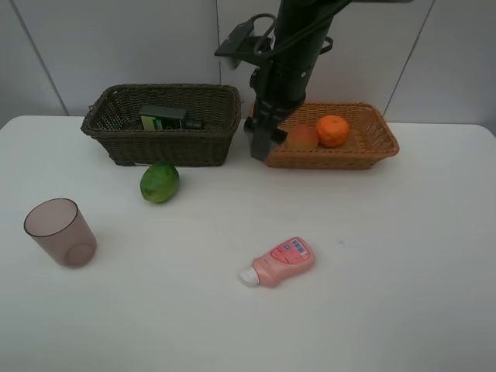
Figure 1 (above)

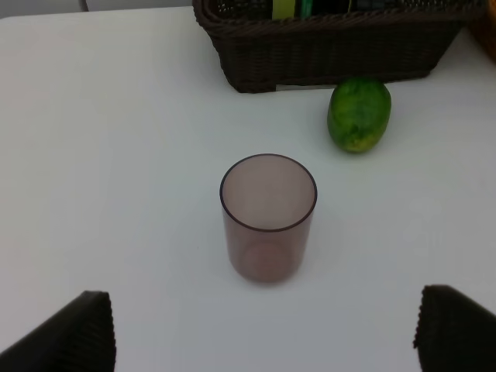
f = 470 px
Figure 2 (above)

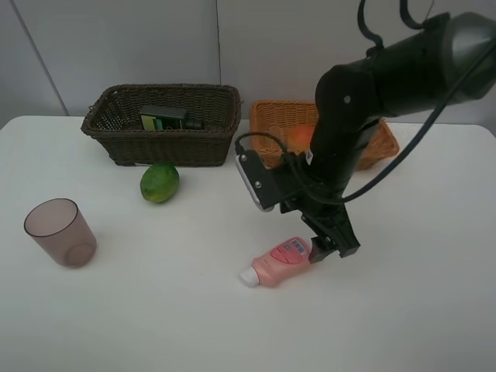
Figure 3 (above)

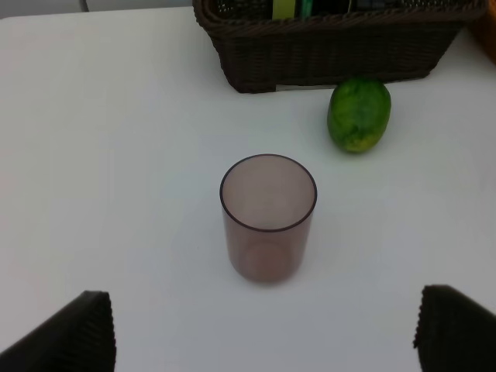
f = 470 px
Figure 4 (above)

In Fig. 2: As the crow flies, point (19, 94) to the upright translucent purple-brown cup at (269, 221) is 35.0 cm.
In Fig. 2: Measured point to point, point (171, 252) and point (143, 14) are 36.9 cm apart.
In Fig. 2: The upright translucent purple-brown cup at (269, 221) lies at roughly 39.0 cm from the camera.
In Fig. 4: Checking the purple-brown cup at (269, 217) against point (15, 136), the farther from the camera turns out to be point (15, 136).
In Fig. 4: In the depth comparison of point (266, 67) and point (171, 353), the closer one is point (171, 353).
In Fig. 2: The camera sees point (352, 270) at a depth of 41.1 cm.
